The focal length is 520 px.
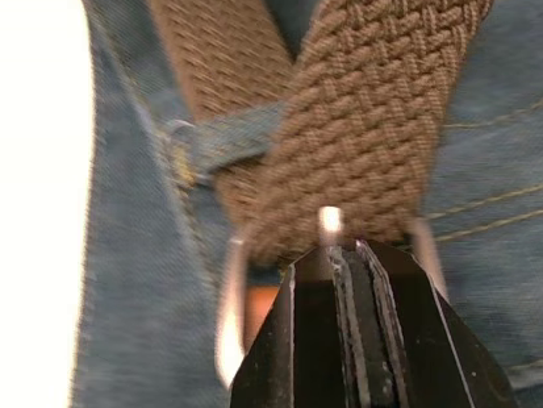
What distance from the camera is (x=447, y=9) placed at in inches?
3.60

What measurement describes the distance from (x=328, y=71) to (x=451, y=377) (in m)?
0.058

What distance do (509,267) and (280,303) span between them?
0.216 ft

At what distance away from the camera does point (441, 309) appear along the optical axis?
67 millimetres

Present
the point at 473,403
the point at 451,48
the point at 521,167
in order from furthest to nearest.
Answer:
1. the point at 521,167
2. the point at 451,48
3. the point at 473,403

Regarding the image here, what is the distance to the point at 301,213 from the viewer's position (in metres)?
0.096

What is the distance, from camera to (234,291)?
3.74 inches

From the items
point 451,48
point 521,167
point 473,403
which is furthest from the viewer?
point 521,167

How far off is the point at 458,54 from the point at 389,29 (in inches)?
0.53

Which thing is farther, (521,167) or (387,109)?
(521,167)

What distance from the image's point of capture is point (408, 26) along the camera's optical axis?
92mm

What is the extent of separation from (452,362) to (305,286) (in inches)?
0.87

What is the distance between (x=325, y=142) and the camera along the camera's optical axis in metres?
0.095

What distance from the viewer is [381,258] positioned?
0.252ft

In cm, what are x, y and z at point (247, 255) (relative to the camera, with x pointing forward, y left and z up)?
(10.0, 0.4, -1.0)

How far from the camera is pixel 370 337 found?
0.064 meters

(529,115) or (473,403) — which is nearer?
(473,403)

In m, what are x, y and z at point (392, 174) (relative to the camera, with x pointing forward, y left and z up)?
(0.094, -0.022, 0.005)

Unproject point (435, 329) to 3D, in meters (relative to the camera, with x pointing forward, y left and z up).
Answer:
(0.065, -0.021, -0.016)

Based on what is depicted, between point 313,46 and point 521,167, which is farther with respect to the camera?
point 521,167

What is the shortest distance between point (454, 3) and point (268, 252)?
0.185 feet

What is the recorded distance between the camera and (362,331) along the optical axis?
65 millimetres
